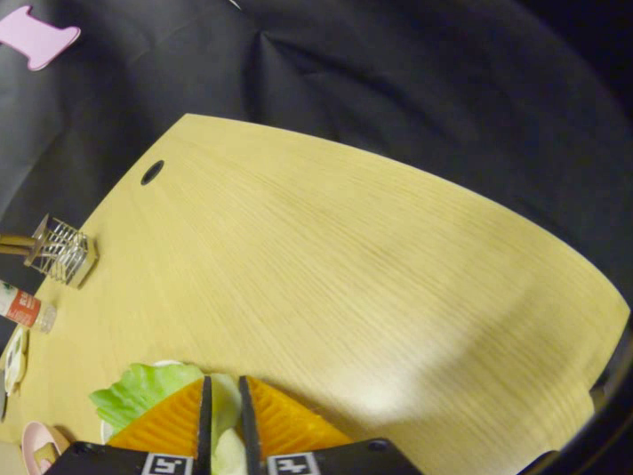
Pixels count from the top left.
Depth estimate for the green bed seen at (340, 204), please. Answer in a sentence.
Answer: This photo doesn't show any green bed.
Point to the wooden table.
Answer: (367, 284)
